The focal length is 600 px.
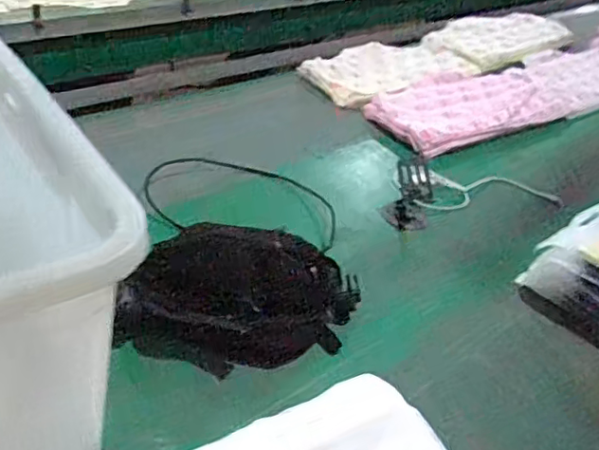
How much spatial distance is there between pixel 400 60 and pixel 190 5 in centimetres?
74.4

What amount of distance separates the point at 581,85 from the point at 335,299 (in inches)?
43.21

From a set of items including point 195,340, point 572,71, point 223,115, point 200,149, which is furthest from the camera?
point 572,71

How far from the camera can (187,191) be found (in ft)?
3.395

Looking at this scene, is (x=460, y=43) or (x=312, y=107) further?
(x=460, y=43)

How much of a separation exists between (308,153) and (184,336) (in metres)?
0.504

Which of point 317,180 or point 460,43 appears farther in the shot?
point 460,43

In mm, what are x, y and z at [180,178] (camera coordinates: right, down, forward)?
(-208, -80, 1048)

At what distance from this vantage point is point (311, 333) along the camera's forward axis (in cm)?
80.4

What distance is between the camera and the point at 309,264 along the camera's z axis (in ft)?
2.743

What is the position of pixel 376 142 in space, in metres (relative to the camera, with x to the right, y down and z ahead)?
(0.161, -0.171, 1.251)

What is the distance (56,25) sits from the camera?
5.529 ft

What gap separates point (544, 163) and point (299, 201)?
57.8 centimetres

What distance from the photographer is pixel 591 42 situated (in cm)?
186.1

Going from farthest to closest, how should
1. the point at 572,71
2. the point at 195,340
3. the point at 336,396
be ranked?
the point at 572,71
the point at 195,340
the point at 336,396

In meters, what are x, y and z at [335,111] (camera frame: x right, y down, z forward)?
(0.080, -0.249, 1.320)

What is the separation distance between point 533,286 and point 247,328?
443 millimetres

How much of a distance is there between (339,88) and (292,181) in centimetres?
41.8

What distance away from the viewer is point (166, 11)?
187.8 cm

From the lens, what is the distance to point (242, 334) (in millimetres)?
795

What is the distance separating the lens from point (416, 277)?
87.7cm

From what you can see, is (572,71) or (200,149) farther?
(572,71)

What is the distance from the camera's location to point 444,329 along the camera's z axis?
0.833 meters
